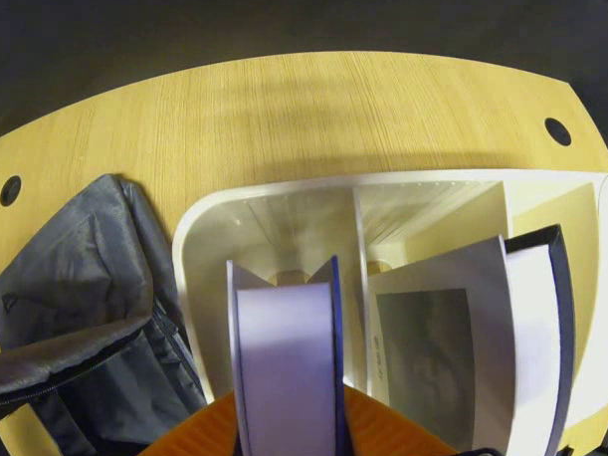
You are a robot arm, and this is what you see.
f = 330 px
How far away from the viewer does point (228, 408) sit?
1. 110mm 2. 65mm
1
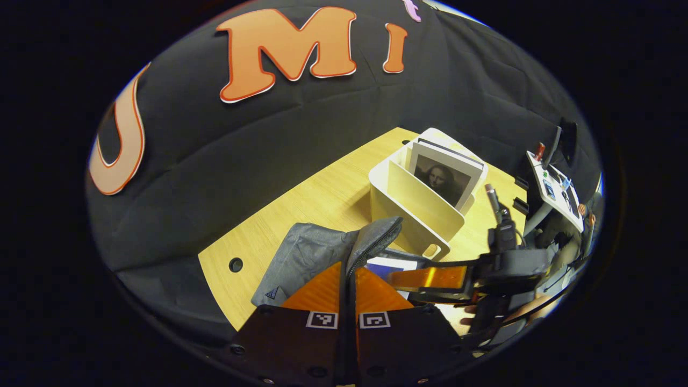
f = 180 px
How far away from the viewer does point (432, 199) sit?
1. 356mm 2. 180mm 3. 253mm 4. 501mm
1
